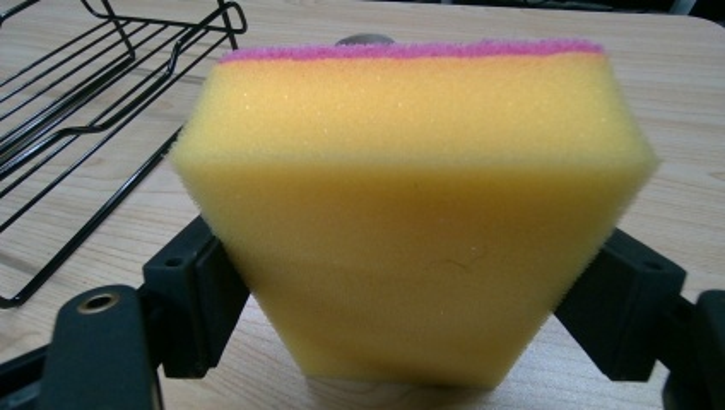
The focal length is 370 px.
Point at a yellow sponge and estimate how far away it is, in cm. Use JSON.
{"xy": [411, 212], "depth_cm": 5.0}
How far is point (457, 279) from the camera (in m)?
0.062
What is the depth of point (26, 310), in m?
0.164
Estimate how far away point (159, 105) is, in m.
0.259
